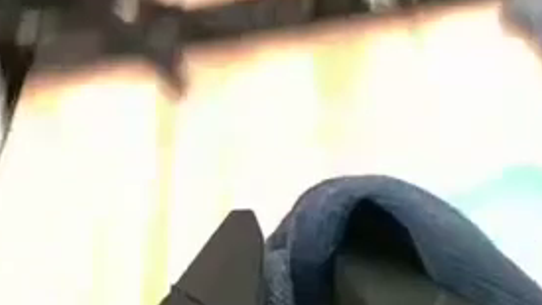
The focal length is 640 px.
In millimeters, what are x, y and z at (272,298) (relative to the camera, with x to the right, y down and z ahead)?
(0, 18, 81)

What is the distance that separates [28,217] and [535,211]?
0.42 metres

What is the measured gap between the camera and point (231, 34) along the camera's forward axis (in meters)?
0.67

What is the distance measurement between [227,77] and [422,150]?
8.44 inches

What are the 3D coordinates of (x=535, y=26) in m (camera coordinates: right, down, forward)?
(0.239, -0.115, 0.597)

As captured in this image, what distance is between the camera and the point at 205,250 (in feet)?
0.28

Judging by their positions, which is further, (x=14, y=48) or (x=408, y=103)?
(x=14, y=48)

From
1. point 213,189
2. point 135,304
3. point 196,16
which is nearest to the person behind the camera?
point 135,304

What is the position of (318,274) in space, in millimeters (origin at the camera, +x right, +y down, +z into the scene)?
(6, 16, 87)

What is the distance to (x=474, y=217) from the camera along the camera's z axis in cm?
48.9

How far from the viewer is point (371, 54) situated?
0.63 meters

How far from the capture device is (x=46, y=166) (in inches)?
23.84

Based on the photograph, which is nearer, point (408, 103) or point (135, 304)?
point (135, 304)

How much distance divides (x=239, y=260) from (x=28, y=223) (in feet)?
1.72

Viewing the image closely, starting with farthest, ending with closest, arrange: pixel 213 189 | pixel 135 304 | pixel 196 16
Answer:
pixel 196 16, pixel 213 189, pixel 135 304

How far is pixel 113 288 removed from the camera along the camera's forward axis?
1.637 ft

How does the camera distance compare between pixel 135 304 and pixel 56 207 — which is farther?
pixel 56 207

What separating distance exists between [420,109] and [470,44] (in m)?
0.10

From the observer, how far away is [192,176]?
1.859ft

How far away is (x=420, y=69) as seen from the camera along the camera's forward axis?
606 mm

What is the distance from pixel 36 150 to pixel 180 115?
0.491 ft

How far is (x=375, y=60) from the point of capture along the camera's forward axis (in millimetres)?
628

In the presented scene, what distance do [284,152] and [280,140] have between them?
0.01 meters
